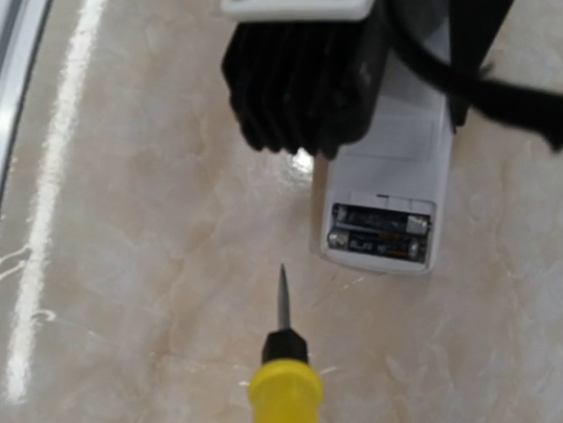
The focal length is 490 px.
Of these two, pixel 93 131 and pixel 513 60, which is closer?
pixel 93 131

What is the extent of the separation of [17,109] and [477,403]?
288mm

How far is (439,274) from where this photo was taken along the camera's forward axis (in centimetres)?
25.2

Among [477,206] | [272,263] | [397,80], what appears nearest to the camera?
[397,80]

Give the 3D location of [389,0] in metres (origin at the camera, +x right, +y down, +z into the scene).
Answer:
(0.024, -0.047, 0.103)

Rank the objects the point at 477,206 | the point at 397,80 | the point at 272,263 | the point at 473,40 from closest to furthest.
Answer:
1. the point at 473,40
2. the point at 397,80
3. the point at 272,263
4. the point at 477,206

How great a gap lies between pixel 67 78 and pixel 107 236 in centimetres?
7.7

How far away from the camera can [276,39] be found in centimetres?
10.6

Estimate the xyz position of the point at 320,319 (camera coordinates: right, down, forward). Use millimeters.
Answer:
(19, 54, 239)

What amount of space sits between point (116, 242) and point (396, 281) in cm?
14.0

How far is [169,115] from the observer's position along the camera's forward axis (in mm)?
224

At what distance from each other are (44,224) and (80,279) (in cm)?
3.1

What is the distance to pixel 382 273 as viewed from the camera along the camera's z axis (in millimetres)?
245

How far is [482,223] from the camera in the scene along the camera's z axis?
25.7 centimetres

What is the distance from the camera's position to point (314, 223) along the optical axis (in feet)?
0.781

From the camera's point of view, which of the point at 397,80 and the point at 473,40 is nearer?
the point at 473,40

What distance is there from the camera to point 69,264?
0.215m

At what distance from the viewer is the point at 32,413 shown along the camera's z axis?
0.211 metres

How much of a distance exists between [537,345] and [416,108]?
166 mm

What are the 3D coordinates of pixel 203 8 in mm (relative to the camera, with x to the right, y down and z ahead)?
(-38, -99, 227)

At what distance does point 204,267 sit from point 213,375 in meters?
0.053

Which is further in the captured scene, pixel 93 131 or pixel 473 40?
pixel 93 131

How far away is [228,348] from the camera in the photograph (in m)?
0.230
